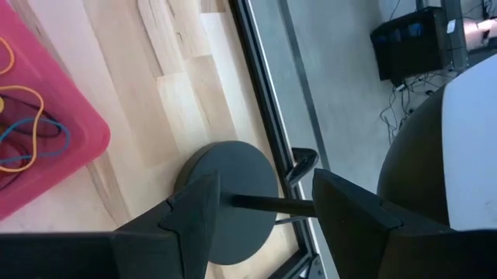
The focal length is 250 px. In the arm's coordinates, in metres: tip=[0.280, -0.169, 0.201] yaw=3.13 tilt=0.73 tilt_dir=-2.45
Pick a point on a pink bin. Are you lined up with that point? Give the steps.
Pink bin: pixel (36, 73)
Going straight down, the gripper lands at: (150, 168)
Offset right in the image ≈ -0.106 m
Offset up in the image ≈ 0.088 m
Image right, in the arm's axes = (cos(yaw), sin(yaw)) = (cos(3.13), sin(3.13)) = (-1.000, 0.012)
Image up, in the arm's axes = (-sin(yaw), cos(yaw)) = (-0.012, -1.000)
Move = offset right * image right + offset up * image up = -0.106 * (-1.000, 0.012) + 0.088 * (-0.012, -1.000) = (0.105, -0.089) m
Goal = tip + move = (0.280, -0.169) + (0.105, -0.089) = (0.385, -0.258) m
Length of the move = sqrt(0.105^2 + (-0.089)^2) = 0.138 m
Lined up (within 0.02 m)? 0.138 >= 0.02, so no
